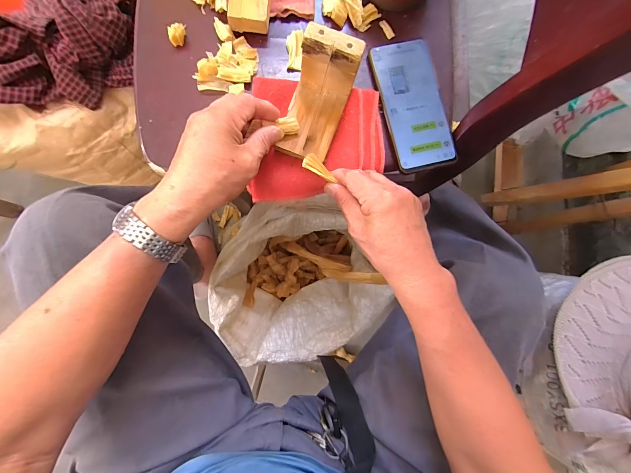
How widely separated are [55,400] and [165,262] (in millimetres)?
118

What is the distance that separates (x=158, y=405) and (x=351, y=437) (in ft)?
0.747

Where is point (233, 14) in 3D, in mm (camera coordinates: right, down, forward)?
(-95, -255, 332)

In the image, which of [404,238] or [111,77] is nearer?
[404,238]

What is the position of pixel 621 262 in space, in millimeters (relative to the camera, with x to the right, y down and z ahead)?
(473, 40, 447)

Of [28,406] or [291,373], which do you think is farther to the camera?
[291,373]

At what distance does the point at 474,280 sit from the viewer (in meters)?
0.363

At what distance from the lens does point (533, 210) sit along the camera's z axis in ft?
2.710

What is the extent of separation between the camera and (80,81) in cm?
48.5

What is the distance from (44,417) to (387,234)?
293mm

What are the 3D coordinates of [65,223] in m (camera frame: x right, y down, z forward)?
(-0.243, -0.013, 0.280)

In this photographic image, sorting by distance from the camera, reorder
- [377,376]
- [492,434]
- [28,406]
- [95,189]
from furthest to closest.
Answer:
[377,376], [95,189], [492,434], [28,406]

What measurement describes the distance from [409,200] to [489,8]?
1.259 ft

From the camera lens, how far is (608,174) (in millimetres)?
476

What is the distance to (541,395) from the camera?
449mm

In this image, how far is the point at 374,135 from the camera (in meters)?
0.358

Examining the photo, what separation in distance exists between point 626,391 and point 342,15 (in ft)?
1.946

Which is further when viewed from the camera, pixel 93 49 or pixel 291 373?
pixel 291 373

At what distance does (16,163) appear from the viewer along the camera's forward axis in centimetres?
49.9

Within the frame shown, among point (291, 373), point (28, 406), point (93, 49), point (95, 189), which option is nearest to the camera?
point (28, 406)

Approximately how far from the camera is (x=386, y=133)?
1.180ft

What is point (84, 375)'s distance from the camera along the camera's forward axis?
21.7cm

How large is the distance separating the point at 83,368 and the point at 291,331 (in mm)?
356
